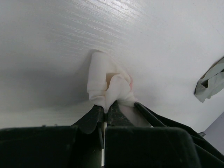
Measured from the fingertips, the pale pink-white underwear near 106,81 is 24 millimetres away.
